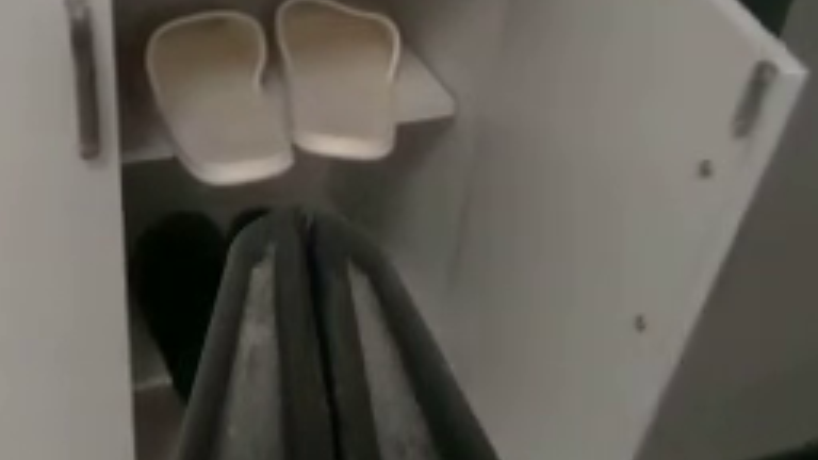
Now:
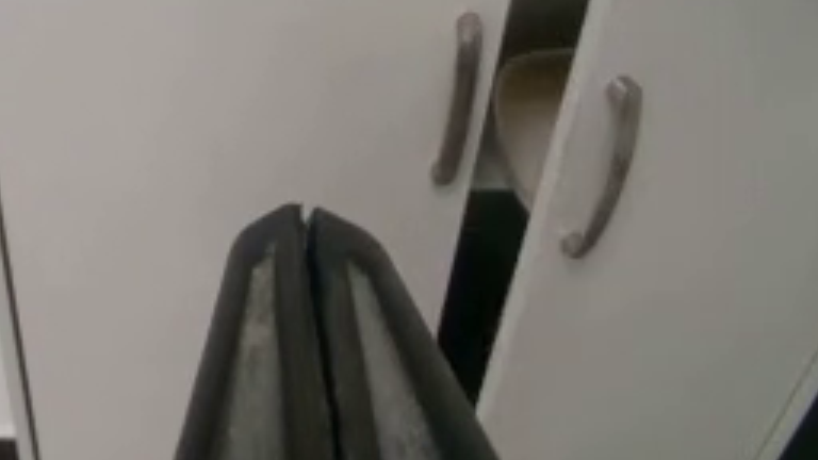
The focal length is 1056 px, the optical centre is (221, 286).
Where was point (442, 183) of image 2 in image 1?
[89, 158]
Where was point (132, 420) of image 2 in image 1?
out of view
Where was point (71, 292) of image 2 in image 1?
out of view
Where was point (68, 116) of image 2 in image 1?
out of view
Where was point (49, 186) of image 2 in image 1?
out of view
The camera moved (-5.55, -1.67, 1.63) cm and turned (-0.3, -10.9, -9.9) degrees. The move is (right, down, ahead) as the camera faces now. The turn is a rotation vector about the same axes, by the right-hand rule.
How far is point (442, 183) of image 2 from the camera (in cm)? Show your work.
Same point in image 1: (89, 158)
Lens distortion: small
With the camera's turn undone = (89, 158) rotated by (0.3, 10.9, 9.9) degrees = (314, 149)
Shift in x = 314 − 442 = -128 px
Pixels from centre = 314 − 221 = 93 px
Depth = (focal length × move right − pixels from centre × move ahead) / shift = (1056 × (-5.55) − 93 × 1.63) / (-128) = (-5860.8 − 151.59) / (-128) = -6012.39 / (-128) = 47.0 cm
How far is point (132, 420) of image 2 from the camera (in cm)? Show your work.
Same point in image 1: out of view, so can't triangulate
Estimated depth ≈ 58.3 cm
